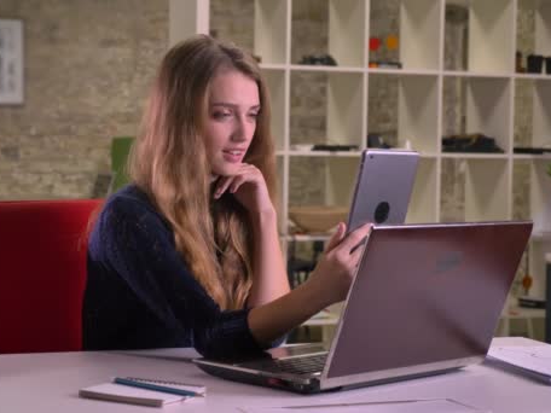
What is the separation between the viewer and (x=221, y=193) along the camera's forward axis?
223 centimetres

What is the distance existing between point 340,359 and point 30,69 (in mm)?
7219

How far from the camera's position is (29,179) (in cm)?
838

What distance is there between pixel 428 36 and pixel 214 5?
3731 millimetres

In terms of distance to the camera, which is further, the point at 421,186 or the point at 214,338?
the point at 421,186

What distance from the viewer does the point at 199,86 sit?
211cm

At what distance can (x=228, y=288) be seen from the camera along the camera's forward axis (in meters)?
2.21

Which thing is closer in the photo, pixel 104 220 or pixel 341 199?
pixel 104 220

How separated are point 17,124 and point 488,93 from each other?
4.26 m

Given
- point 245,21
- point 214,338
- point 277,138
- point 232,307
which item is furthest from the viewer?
point 245,21

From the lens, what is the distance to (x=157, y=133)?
6.99 ft

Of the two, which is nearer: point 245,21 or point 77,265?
point 77,265

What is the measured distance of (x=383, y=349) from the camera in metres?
1.57

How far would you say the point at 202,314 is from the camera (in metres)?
1.81

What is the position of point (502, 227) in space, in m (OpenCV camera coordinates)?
(0.36, 0.03, 1.65)

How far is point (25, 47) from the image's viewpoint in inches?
326

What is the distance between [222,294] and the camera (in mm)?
2150

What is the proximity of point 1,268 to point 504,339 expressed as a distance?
42.4 inches

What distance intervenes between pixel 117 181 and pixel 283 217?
2109 mm

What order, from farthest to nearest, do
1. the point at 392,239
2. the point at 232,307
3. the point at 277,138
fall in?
the point at 277,138 → the point at 232,307 → the point at 392,239

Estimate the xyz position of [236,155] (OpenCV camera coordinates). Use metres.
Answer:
(-0.08, -0.11, 2.17)

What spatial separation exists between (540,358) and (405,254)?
1.71 ft

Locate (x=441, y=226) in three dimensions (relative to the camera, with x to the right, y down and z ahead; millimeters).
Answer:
(245, 29, 1515)
